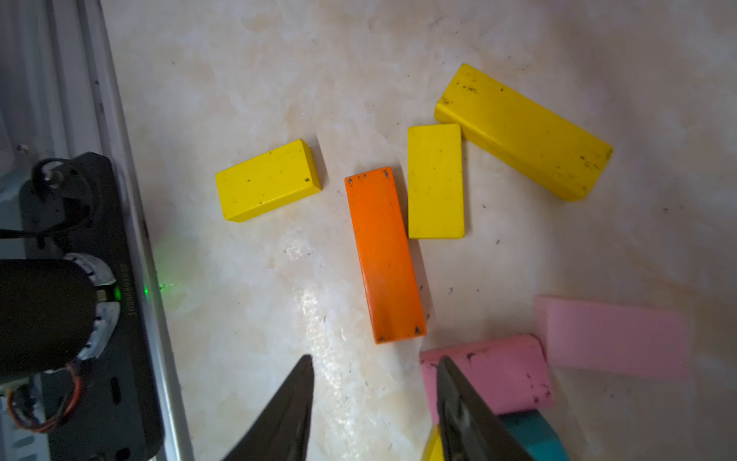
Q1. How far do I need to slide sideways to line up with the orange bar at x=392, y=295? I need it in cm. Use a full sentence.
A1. Seen from the wrist camera, the orange bar at x=392, y=295 is offset from the fingertips by 1.2 centimetres to the right.

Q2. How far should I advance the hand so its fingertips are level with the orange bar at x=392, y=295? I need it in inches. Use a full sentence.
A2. Looking down the gripper's axis, the fingertips are behind the orange bar at x=392, y=295 by 2.0 inches.

